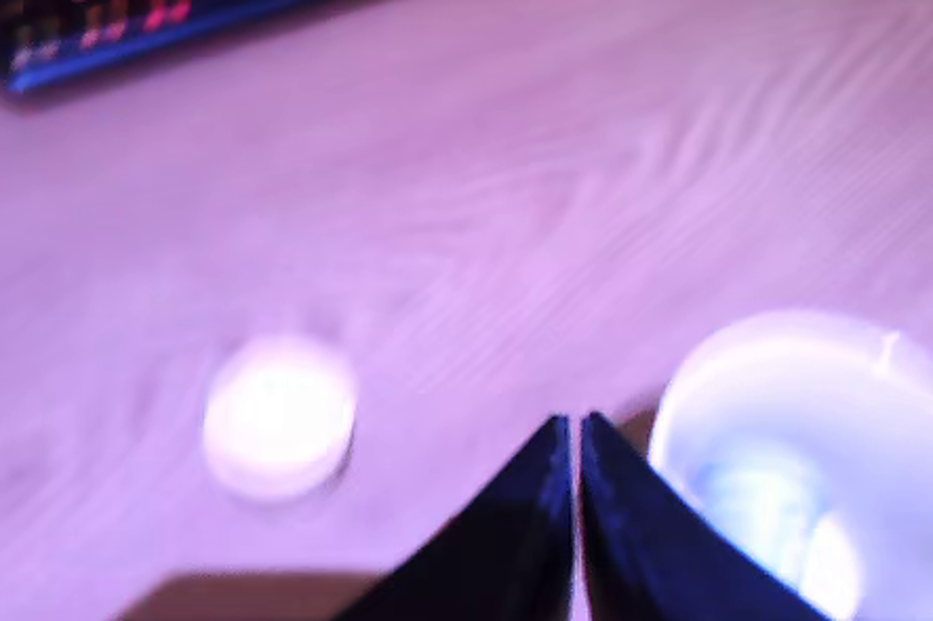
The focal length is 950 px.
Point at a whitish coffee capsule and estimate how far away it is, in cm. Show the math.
Position in the image: (281, 417)
Edge pixels: (205, 409), (352, 427)
Apparent span = sqrt((352 - 205)**2 + (427 - 409)**2) = 148 px
True span ~ 3.7 cm
Depth = focal length * true span / apparent span = 950 * 3.7 / 148 = 23.8 cm
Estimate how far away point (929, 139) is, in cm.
39.5
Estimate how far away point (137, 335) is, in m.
0.30
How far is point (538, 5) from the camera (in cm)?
42.4
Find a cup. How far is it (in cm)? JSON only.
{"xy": [845, 489], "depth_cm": 24.9}
